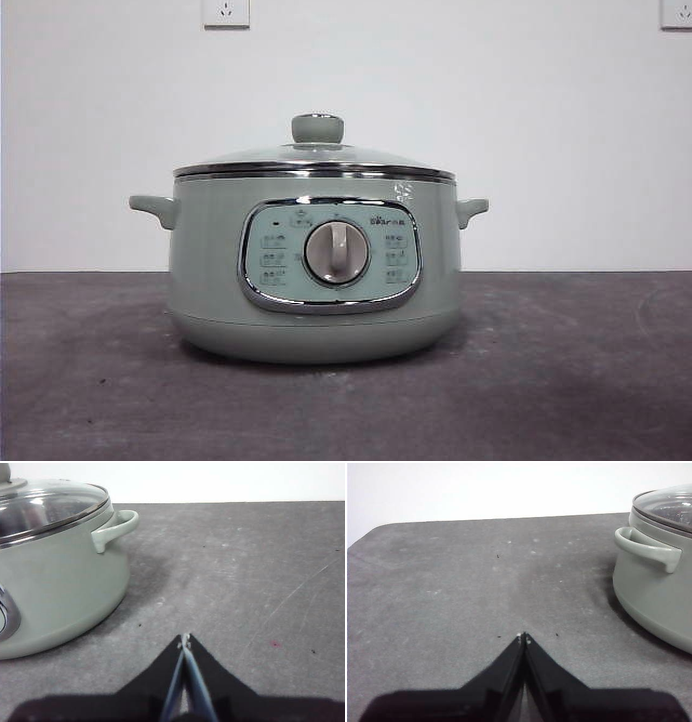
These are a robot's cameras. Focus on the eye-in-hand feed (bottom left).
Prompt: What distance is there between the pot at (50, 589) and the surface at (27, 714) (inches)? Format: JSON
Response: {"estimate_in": 9.4}

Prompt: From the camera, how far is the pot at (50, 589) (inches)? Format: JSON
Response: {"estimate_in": 10.8}

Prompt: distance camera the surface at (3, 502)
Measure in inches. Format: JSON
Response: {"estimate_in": 12.2}

